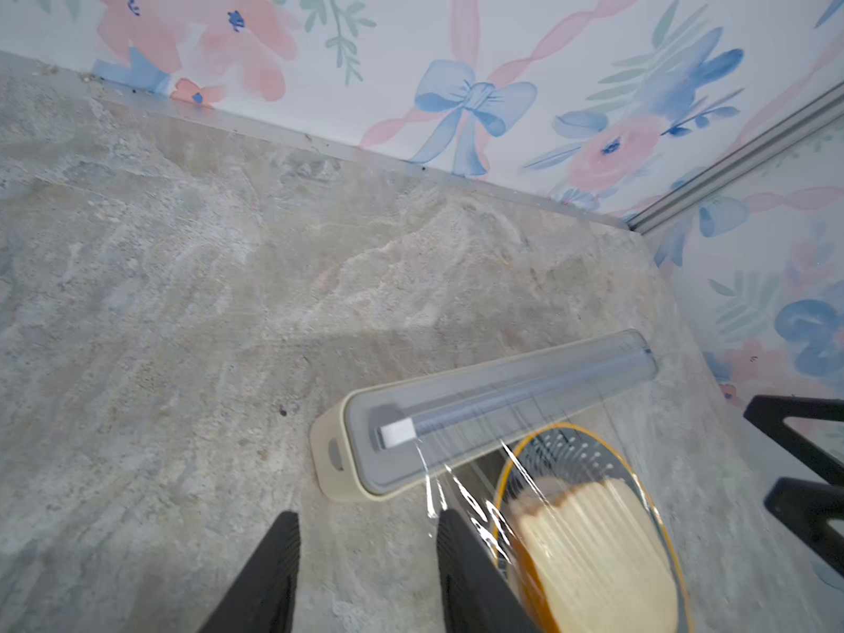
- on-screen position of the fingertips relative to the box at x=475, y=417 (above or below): below
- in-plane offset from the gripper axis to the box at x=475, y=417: 6.5 cm to the right; 6.2 cm down
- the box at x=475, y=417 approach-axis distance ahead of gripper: 11.1 cm
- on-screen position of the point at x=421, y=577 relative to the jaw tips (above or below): below
